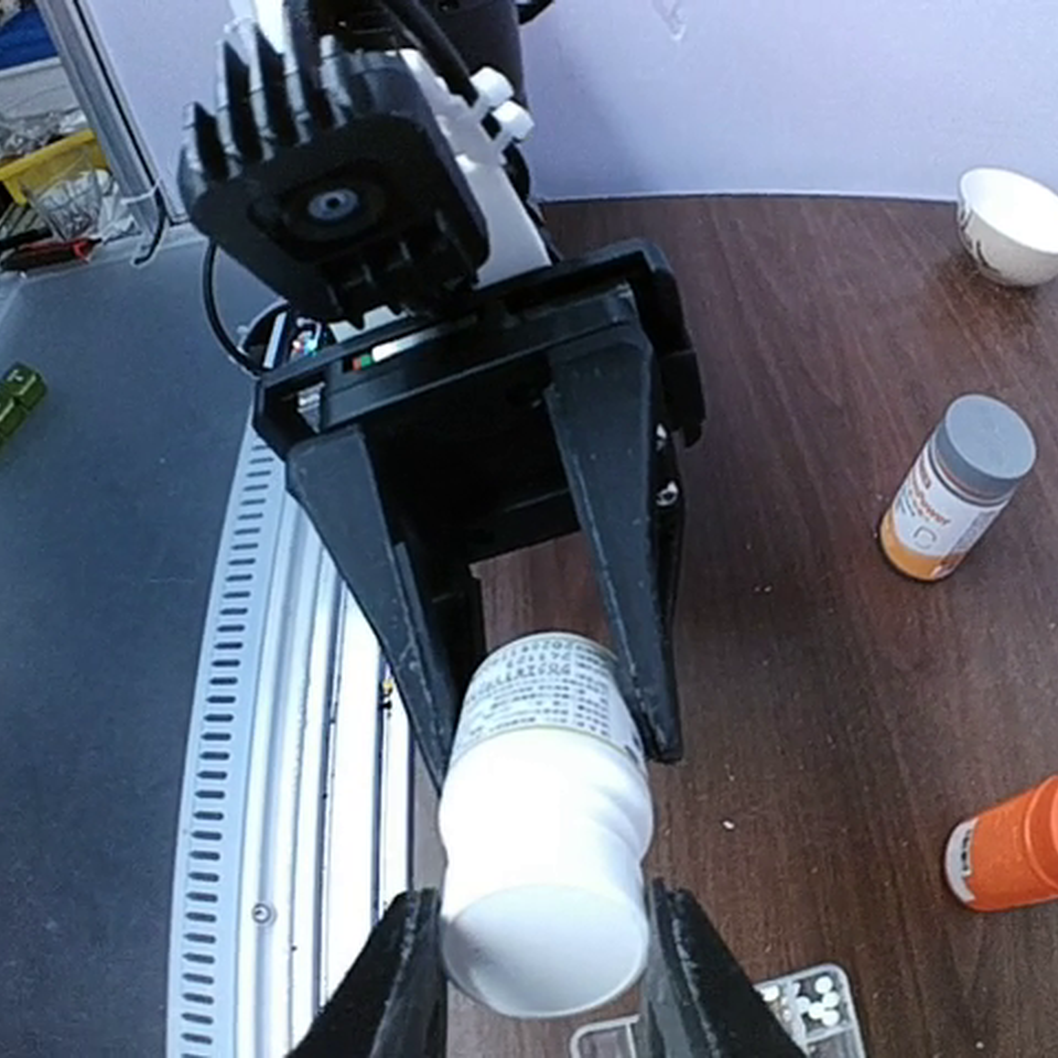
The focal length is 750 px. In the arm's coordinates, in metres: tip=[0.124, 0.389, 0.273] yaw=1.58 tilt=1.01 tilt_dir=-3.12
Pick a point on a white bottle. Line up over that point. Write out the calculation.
White bottle: at (547, 803)
Where the gripper would land: (542, 923)
Offset right in the image ≈ 0.001 m
Offset up in the image ≈ 0.016 m
Image right, in the arm's axes = (cos(yaw), sin(yaw)) = (cos(1.58), sin(1.58)) = (-0.009, 1.000)
Image up, in the arm's axes = (-sin(yaw), cos(yaw)) = (-1.000, -0.009)
Move = offset right · image right + offset up · image up = 0.001 · (-0.009, 1.000) + 0.016 · (-1.000, -0.009) = (-0.016, 0.001) m
New position = tip + move = (0.124, 0.389) + (-0.016, 0.001) = (0.108, 0.390) m
Distance to move = √((-0.016)² + 0.001²) = 0.016 m
Lined up before moving (within 0.02 m)? 0.016 < 0.02, so yes
